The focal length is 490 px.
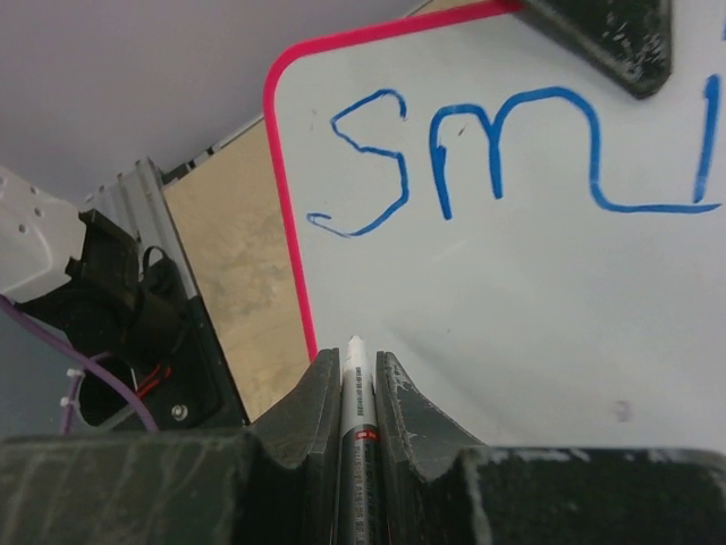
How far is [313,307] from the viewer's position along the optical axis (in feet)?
0.797

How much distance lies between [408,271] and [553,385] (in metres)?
0.078

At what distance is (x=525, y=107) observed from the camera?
17.8cm

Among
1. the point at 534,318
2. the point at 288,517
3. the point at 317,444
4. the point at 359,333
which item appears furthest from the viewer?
the point at 359,333

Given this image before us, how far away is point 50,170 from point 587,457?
0.713 meters

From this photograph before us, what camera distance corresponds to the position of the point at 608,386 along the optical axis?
0.649ft

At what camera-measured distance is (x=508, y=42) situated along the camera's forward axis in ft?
0.571

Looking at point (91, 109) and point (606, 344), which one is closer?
point (606, 344)

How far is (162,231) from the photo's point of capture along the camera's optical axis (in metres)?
0.570

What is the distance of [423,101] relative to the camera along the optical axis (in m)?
0.192

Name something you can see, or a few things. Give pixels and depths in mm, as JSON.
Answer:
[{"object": "white marker", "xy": [356, 392], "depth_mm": 119}]

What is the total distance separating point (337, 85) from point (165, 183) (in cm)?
50.9

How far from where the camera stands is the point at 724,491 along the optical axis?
0.031 meters

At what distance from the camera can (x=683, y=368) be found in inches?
7.27

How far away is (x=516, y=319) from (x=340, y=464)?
0.126 meters

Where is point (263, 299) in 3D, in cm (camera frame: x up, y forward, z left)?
(-2.5, 46.3, 9.3)

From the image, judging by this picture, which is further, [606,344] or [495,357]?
[495,357]

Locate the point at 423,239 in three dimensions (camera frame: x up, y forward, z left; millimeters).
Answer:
(14, 210, -26)
